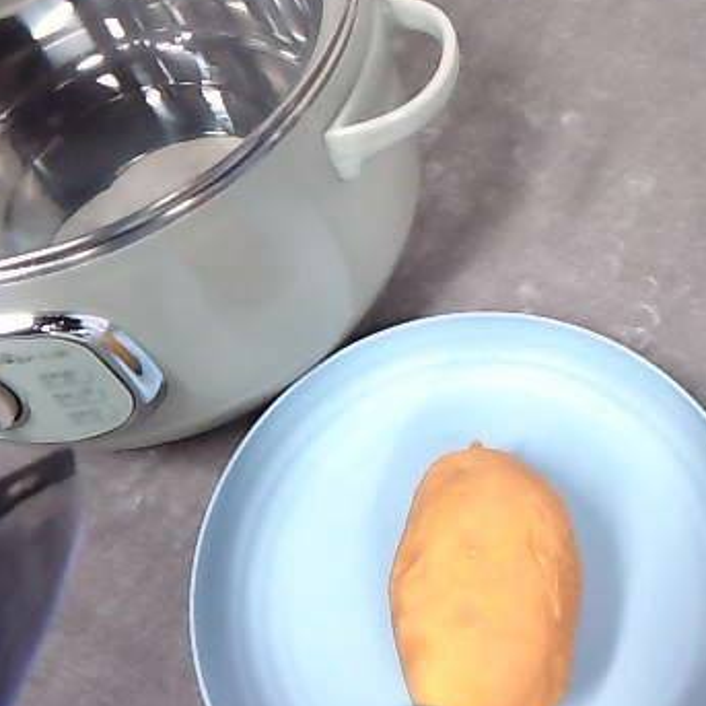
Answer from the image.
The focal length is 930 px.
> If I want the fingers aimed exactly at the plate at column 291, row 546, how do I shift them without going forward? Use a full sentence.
Before approaching the plate at column 291, row 546, the arm must first move 0.045 m to the left and 0.146 m down.
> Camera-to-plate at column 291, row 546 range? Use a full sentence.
The picture puts the plate at column 291, row 546 at a depth of 0.356 m.
